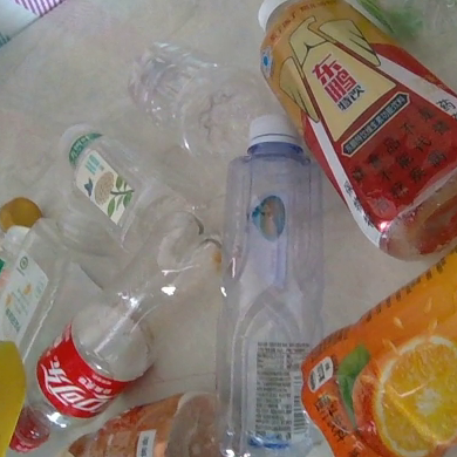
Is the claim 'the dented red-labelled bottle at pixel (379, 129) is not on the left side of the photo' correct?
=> yes
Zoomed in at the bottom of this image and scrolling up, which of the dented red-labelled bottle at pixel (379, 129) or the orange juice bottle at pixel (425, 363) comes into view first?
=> the orange juice bottle
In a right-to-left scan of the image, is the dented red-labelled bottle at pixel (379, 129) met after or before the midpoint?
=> before
